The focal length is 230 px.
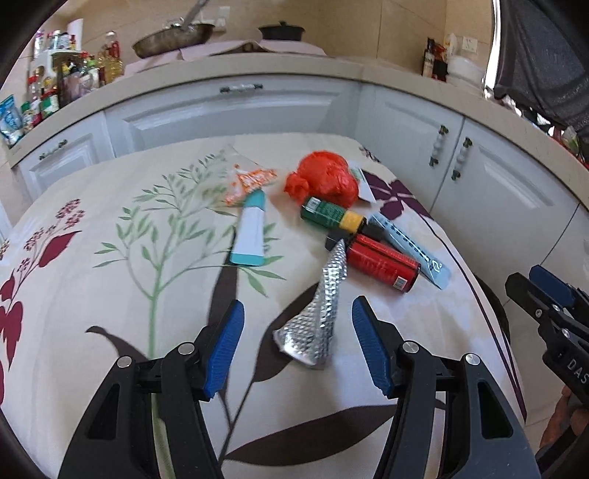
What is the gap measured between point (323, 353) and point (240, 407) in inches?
2.14

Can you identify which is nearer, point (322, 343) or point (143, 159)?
point (322, 343)

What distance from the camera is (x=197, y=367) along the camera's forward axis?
6.8cm

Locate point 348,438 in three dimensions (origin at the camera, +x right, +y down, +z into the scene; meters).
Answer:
(0.026, 0.098, 0.083)

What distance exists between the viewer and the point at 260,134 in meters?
0.385

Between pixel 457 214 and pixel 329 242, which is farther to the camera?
pixel 457 214

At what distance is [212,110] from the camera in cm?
51.1

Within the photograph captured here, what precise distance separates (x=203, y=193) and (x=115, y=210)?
0.387 feet

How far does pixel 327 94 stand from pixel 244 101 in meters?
0.272

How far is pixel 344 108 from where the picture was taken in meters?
0.670

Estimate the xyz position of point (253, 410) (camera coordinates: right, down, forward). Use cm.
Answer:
(-2.3, 8.4, 9.3)

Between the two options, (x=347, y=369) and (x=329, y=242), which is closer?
(x=347, y=369)

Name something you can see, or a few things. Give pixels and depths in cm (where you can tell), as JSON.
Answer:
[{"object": "light blue tube", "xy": [416, 247], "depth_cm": 17.0}, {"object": "red bottle", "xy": [383, 264], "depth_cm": 14.6}, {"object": "floral tablecloth", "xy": [92, 295]}, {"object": "orange printed wrapper", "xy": [250, 182], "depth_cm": 20.5}, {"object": "red plastic bag", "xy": [324, 179], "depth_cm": 18.5}, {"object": "crumpled silver foil wrapper", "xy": [320, 317], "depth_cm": 11.8}]

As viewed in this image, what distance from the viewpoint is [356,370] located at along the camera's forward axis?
0.112 m

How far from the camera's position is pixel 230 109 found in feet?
1.748

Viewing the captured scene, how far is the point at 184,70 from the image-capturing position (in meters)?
0.384

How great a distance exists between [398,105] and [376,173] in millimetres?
451

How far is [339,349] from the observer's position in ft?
0.397
